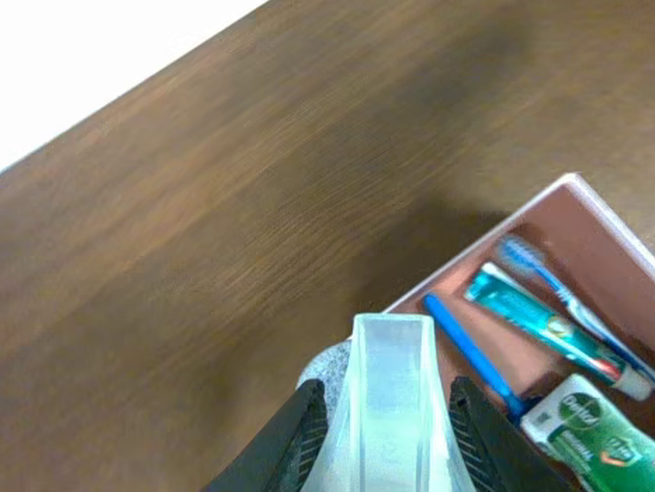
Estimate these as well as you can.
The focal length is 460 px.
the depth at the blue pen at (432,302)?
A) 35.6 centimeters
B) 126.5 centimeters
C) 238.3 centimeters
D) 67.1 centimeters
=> A
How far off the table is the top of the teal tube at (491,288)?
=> 1.9 centimeters.
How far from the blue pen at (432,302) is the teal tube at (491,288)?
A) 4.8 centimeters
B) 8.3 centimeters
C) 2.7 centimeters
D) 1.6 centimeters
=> A
